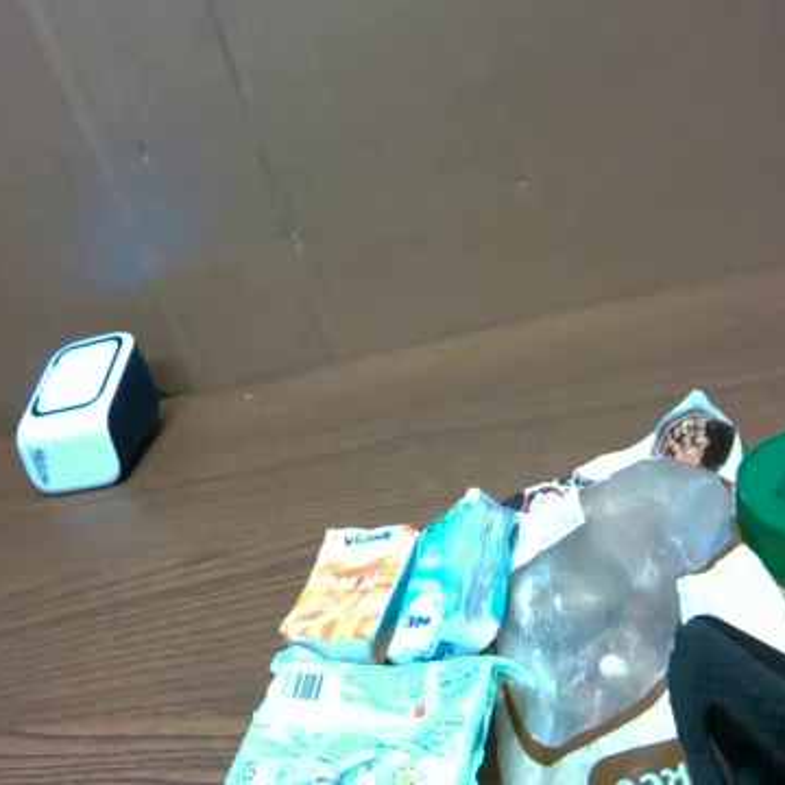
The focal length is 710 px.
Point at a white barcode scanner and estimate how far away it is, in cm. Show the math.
Pixel: (86, 432)
Edge pixels: (17, 438), (156, 392)
Span in the image = √((156 - 17)² + (438 - 392)²) = 146 px
True span ≈ 12.2 cm
Depth = focal length × true span / span in the image = 710 × 12.2 / 146 = 59.3 cm
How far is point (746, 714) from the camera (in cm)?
7.9
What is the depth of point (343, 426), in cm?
54.0
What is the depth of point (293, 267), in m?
0.621
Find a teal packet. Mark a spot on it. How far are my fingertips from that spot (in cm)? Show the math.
Where the fingertips would meet: at (332, 649), depth ≈ 9.5 cm
Teal packet: at (459, 581), depth ≈ 30.2 cm
Forward = object depth - fingertip depth = 30.2 - 9.5 = 20.7 cm
Right of the fingertips ≈ 5.4 cm
Down from the fingertips ≈ 4.7 cm
Straight-line distance = √(forward² + right² + down²) = √(20.7² + 5.4² + 4.7²) = 21.9 cm
